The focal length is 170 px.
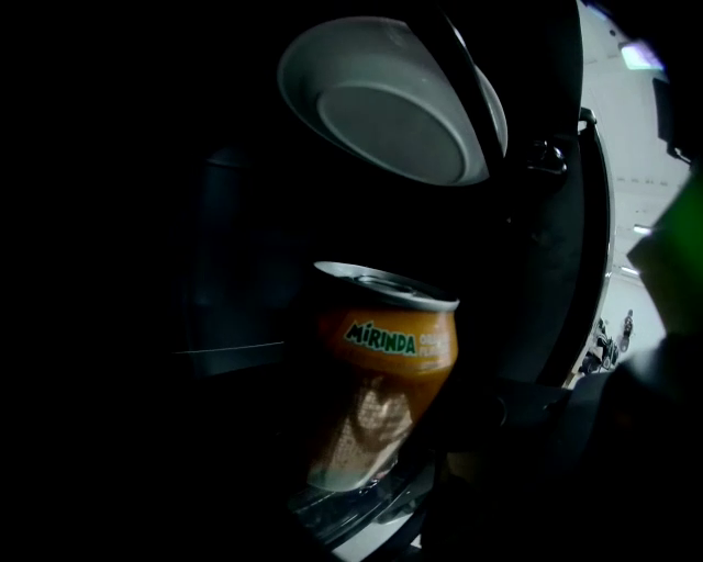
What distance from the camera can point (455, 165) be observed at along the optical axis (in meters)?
0.09

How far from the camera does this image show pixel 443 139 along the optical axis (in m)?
0.07

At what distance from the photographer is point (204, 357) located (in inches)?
6.06

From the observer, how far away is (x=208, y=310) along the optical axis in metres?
0.16

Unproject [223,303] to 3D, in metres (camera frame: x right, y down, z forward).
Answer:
(-0.155, 0.027, 0.170)

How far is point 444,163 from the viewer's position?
94 millimetres

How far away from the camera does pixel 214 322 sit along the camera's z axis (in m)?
0.17

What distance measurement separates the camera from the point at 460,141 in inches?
2.76

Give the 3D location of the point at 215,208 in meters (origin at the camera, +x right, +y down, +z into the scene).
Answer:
(-0.150, -0.081, 0.143)

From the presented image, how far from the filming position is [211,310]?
0.16 meters

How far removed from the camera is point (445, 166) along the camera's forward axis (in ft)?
0.32
